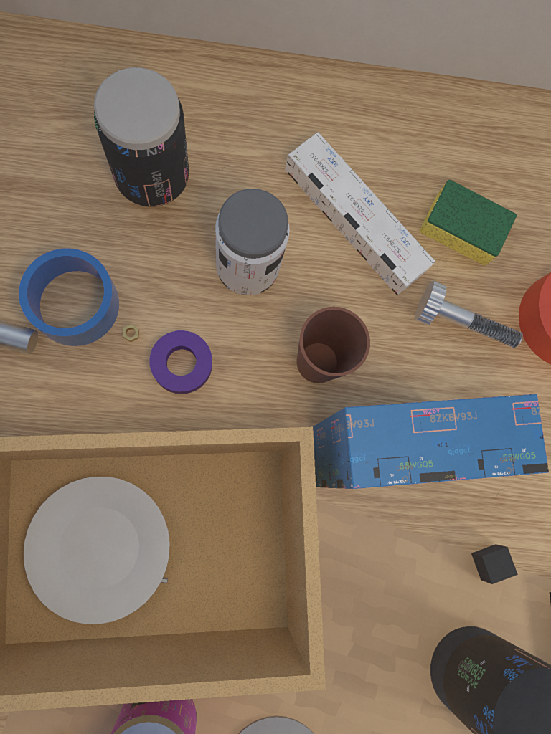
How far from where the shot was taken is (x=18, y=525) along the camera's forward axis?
651 millimetres

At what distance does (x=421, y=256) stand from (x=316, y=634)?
40.6 centimetres

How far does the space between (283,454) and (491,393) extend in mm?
248

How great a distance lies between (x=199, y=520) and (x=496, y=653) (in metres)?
0.306

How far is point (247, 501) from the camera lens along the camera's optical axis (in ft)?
2.213

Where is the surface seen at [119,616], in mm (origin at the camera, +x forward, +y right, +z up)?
(629, -152, -244)

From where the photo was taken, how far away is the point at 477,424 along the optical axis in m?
0.503

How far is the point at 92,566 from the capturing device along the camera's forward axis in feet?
2.117

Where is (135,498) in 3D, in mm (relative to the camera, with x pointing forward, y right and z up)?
(652, -142, -133)

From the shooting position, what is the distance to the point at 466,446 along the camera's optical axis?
49.9 centimetres

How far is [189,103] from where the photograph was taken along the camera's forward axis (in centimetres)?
75.3

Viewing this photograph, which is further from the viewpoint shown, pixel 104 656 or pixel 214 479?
pixel 214 479

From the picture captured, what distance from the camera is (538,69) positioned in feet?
2.506

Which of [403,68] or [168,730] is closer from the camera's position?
[168,730]

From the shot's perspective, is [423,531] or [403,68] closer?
[423,531]

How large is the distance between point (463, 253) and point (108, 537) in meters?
0.498

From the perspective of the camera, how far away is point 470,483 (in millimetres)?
702
